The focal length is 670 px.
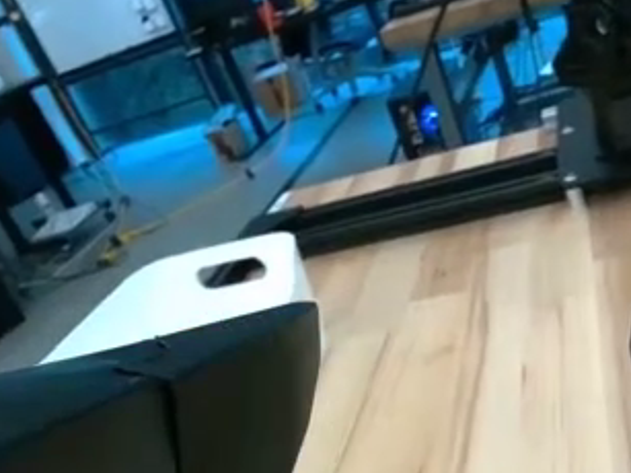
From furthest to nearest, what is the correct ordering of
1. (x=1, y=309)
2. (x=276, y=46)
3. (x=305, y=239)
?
(x=276, y=46) > (x=1, y=309) > (x=305, y=239)

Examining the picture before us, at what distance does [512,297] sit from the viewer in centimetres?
42.8

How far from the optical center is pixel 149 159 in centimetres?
477.2

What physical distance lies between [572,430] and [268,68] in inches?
158.37

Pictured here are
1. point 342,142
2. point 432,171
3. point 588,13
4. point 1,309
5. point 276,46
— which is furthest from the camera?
point 276,46

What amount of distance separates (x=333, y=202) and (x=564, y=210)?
0.245m

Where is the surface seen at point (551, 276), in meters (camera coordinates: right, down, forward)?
(0.159, 0.027, 0.432)

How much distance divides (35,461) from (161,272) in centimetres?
47.4

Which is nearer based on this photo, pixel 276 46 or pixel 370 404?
pixel 370 404

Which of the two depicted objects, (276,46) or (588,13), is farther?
(276,46)

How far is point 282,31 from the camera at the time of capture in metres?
3.776

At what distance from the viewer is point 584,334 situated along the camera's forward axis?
36.7 cm

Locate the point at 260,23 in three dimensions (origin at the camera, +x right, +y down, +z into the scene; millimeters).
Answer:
(-300, -1202, 3802)

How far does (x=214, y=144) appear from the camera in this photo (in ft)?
14.479

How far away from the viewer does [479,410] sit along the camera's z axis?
35.0 centimetres

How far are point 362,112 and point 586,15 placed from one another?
3662 millimetres

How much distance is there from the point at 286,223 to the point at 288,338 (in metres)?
0.583

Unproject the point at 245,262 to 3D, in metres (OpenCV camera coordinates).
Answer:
(-0.048, 0.018, 0.498)

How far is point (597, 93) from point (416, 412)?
11.07 inches

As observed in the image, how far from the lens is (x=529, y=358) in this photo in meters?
0.368

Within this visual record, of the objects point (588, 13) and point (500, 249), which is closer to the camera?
point (588, 13)

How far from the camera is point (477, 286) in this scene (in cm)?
45.7

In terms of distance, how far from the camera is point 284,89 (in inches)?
162.40
